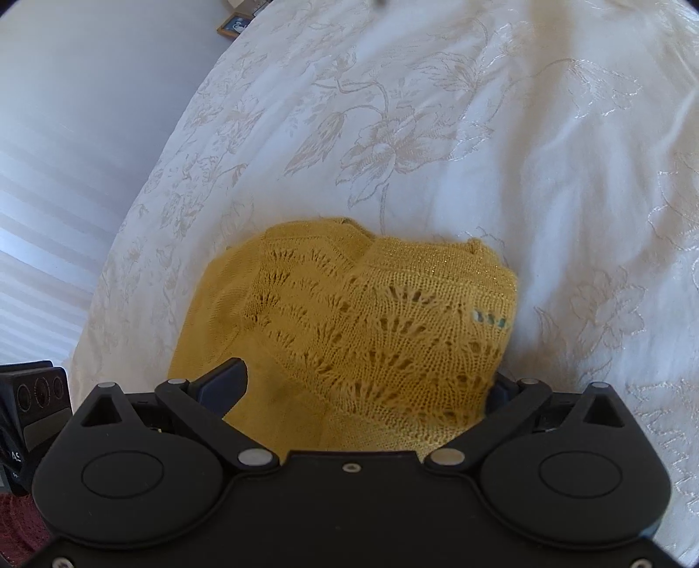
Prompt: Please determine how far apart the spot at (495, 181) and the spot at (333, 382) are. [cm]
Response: 11.3 cm

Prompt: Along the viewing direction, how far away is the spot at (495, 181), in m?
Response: 0.133 m

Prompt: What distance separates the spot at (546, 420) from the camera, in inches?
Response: 2.9 in

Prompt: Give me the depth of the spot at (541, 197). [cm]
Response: 11.7 cm

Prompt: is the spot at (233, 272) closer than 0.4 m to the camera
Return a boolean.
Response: True

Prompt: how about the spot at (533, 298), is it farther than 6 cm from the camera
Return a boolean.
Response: True

